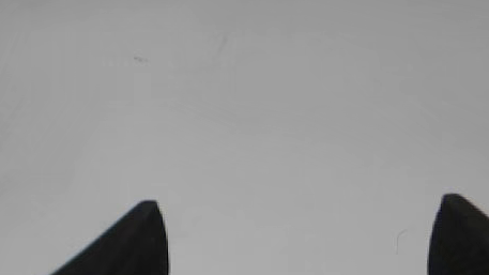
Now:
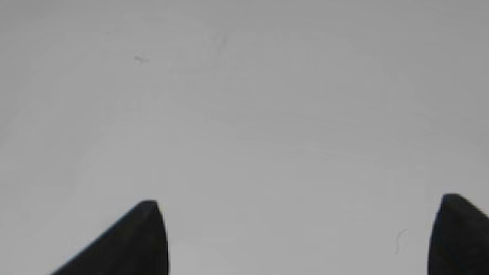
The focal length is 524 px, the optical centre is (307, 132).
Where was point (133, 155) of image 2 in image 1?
[132, 155]
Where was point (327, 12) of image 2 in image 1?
[327, 11]
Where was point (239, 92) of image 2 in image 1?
[238, 92]
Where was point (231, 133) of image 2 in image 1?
[231, 133]
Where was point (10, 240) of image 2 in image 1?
[10, 240]
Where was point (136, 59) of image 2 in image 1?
[135, 59]
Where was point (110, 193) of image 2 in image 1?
[110, 193]
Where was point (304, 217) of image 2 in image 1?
[304, 217]
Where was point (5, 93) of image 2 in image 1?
[5, 93]
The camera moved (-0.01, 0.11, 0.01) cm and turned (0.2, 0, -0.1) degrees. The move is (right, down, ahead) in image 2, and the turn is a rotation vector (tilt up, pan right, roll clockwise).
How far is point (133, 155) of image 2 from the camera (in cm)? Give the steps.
Match in image 1: (132, 155)
Lens distortion: small
Corrected for the turn = (132, 155) rotated by (-0.2, 0, 0.1) degrees = (132, 157)
Disparity in y = 157 − 155 = 2 px, too small to triangulate
Depth ≈ 37.9 cm
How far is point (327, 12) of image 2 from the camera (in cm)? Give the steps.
Match in image 1: (327, 11)
Lens distortion: small
Corrected for the turn = (327, 11) rotated by (-0.2, 0, 0.1) degrees = (327, 13)
Disparity in y = 13 − 12 = 1 px, too small to triangulate
Depth ≈ 47.6 cm
